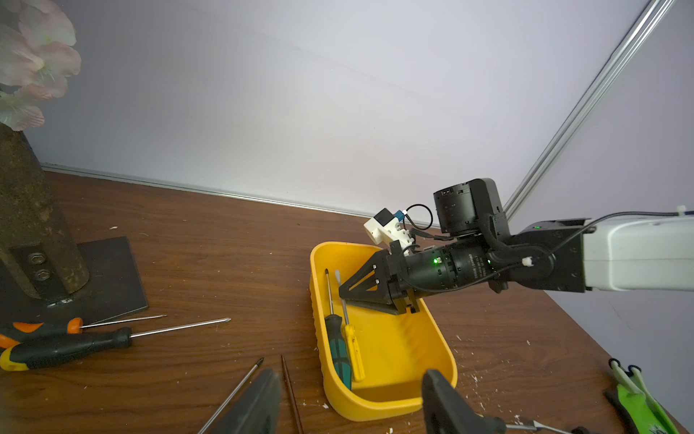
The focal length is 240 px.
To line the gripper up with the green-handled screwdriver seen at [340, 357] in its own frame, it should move 0.8cm to the left and 16.6cm down.
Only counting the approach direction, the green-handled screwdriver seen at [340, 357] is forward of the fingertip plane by 13.6cm.
